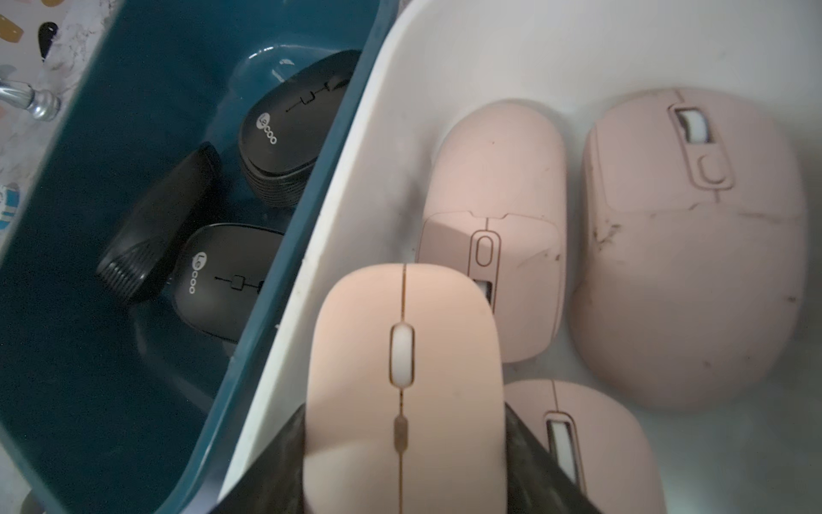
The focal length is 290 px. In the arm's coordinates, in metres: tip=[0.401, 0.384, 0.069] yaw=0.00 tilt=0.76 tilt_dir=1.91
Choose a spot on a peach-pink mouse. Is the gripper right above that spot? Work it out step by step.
Peach-pink mouse: pixel (403, 357)
Spot straight below the gripper: (406, 420)
Offset right in the picture ≈ 0.007 m
Offset up in the picture ≈ 0.020 m
Picture right, in the arm's axes = (cos(yaw), sin(yaw)) = (cos(0.00), sin(0.00)) = (1.000, 0.000)
Picture up, in the arm's axes = (-sin(yaw), cos(yaw)) = (0.000, 1.000)
Move = offset right * picture right + offset up * picture up = 0.007 * (1.000, 0.000) + 0.020 * (0.000, 1.000) = (0.007, 0.020) m
Target = tip + move = (0.401, 0.384) + (0.007, 0.020) = (0.408, 0.404) m
Distance to move = sqrt(0.007^2 + 0.020^2) = 0.021 m
Lined up (within 0.02 m)? 0.021 >= 0.02, so no
